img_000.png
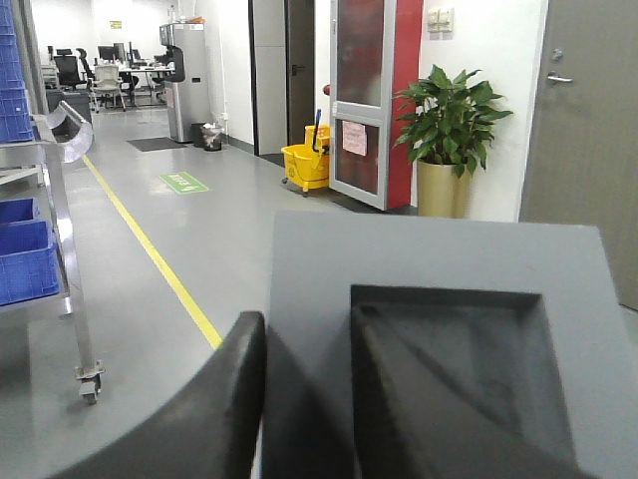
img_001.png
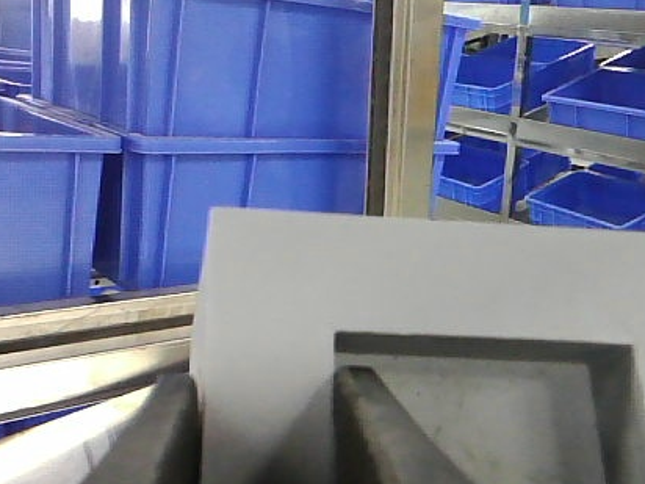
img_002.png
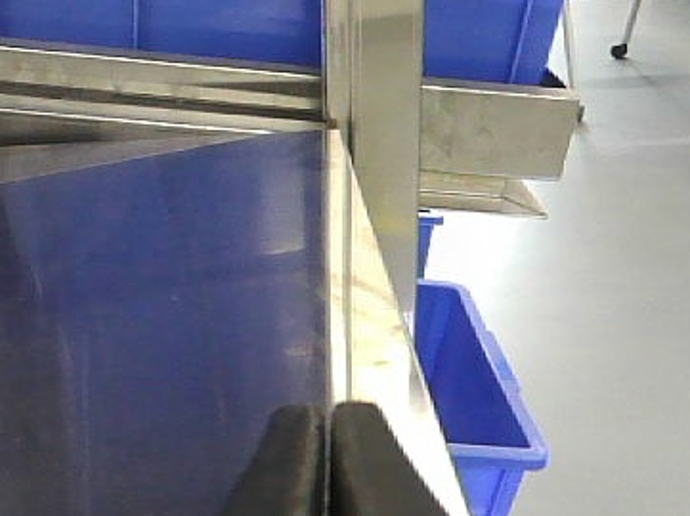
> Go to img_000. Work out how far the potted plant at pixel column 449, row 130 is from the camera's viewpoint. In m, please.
2.54
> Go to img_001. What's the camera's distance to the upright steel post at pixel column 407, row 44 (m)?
0.80
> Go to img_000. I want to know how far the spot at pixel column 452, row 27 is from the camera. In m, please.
2.82
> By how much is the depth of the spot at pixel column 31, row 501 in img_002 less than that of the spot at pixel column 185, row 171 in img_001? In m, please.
0.47
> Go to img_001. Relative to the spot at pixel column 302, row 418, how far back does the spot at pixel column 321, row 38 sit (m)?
0.72
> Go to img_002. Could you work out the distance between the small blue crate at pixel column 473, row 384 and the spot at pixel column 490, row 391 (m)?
0.07
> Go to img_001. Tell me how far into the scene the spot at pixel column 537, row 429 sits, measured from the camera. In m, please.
0.14
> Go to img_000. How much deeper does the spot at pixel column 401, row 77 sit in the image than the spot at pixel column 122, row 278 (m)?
0.48
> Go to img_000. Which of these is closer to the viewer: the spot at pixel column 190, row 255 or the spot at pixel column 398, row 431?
spot at pixel column 398, row 431
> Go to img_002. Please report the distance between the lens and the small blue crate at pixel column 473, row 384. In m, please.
1.21
